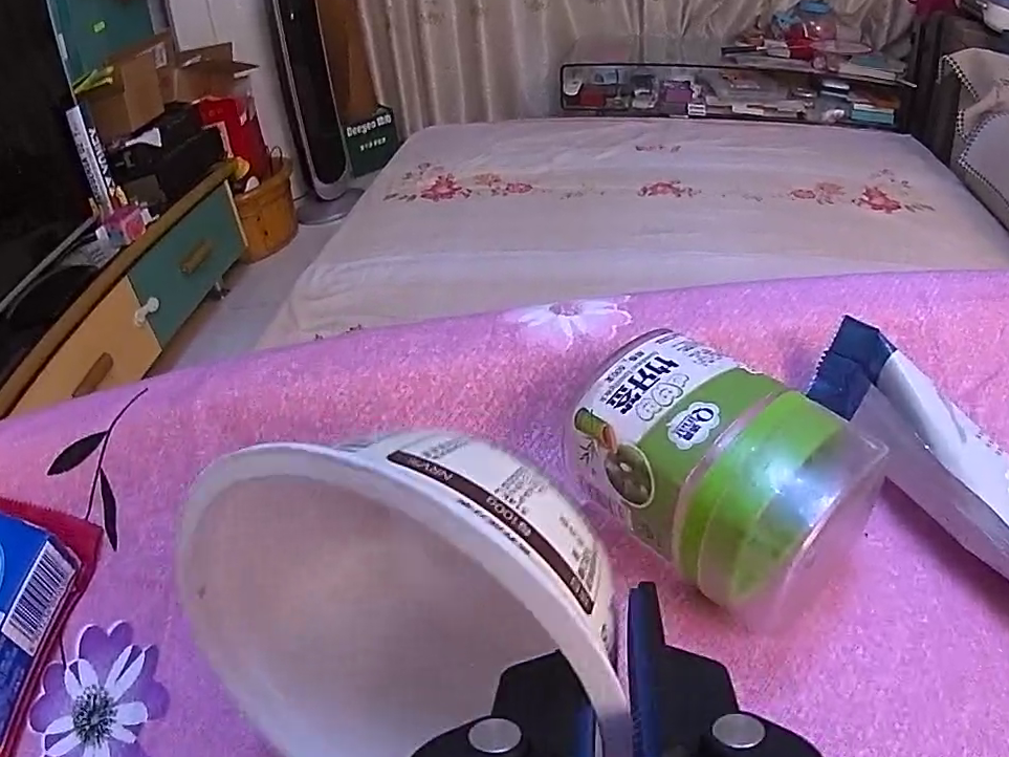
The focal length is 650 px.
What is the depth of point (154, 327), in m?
1.289
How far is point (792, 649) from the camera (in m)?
0.151
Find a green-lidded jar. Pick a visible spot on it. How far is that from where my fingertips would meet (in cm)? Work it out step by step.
Where the fingertips would meet: pixel (600, 621), depth ≈ 13.1 cm
Green-lidded jar: pixel (732, 474), depth ≈ 13.4 cm
Forward = object depth − fingertip depth = 13.4 − 13.1 = 0.3 cm
Right of the fingertips ≈ 2.8 cm
Down from the fingertips ≈ -3.0 cm
Distance = √(forward² + right² + down²) = √(0.3² + 2.8² + (-3.0)²) = 4.1 cm
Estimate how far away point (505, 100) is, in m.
2.246
